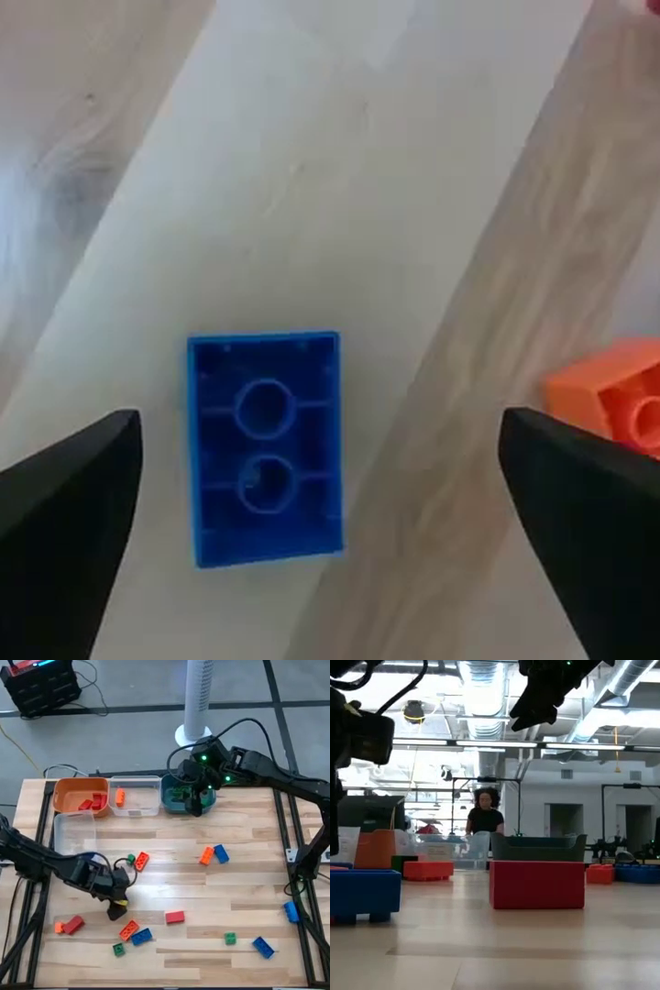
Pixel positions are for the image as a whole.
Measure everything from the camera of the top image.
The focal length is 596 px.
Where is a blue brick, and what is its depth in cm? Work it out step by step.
Pixel: (265, 446)
Edge pixels: (261, 333), (270, 560)
Apparent size = sqrt((270 - 261)**2 + (560 - 333)**2) = 227 px
Real size ~ 5.0 cm
Distance = focal length * real size / apparent size = 596 * 5.0 / 227 = 13.1 cm
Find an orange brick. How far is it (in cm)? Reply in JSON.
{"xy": [636, 413], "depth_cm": 14.8}
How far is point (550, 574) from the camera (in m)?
0.09
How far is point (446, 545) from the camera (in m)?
0.16
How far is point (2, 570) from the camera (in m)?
0.06
